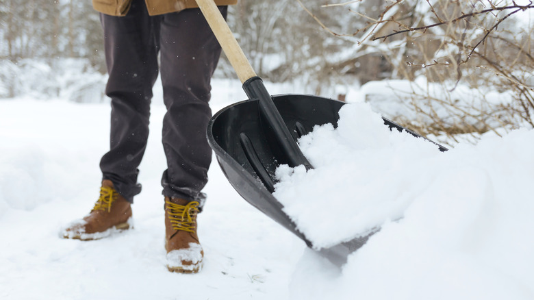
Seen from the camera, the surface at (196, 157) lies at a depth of 143 centimetres.
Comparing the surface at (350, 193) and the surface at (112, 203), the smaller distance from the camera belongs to the surface at (350, 193).
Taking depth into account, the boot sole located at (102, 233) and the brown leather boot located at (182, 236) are 31 centimetres apart.
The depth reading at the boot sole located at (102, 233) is 150 centimetres.
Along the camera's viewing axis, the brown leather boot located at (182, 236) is 139 centimetres out.
